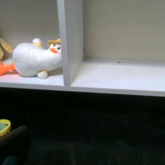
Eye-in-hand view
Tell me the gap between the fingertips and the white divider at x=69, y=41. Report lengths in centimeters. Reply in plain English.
Something like 23 cm.

